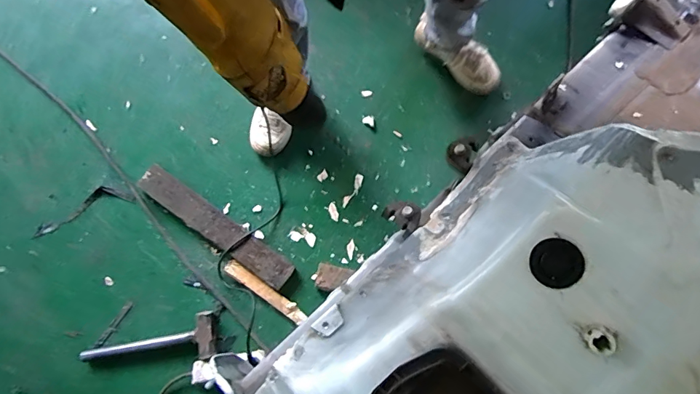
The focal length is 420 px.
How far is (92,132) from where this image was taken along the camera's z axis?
3.804ft

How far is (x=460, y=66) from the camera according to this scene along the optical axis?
113.8 centimetres

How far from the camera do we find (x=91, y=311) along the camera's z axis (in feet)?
3.608

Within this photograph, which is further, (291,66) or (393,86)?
(393,86)

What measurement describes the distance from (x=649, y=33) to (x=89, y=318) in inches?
53.27

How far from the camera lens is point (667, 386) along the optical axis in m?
0.259

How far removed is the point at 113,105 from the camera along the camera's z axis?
3.832 feet

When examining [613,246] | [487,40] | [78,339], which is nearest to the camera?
[613,246]

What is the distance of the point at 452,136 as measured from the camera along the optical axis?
1176 millimetres

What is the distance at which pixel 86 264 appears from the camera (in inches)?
43.88

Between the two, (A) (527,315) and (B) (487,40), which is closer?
(A) (527,315)

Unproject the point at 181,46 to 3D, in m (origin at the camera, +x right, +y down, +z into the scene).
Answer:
(-0.468, -0.417, 1.178)

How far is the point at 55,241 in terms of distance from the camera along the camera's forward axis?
44.09 inches

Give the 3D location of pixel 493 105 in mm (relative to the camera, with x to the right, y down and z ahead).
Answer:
(403, -258, 1188)

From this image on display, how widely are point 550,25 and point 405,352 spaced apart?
1.277m

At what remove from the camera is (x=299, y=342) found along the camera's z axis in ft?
1.285

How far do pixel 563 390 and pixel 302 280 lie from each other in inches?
34.11

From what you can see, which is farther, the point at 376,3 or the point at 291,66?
the point at 376,3

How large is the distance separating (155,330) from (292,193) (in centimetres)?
48.9

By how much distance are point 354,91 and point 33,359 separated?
107.5 cm

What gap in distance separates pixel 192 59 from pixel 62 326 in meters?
0.780

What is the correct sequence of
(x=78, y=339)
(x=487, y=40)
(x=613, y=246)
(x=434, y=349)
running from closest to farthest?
1. (x=613, y=246)
2. (x=434, y=349)
3. (x=78, y=339)
4. (x=487, y=40)

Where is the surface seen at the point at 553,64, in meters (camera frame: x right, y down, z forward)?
(0.593, -0.387, 1.237)
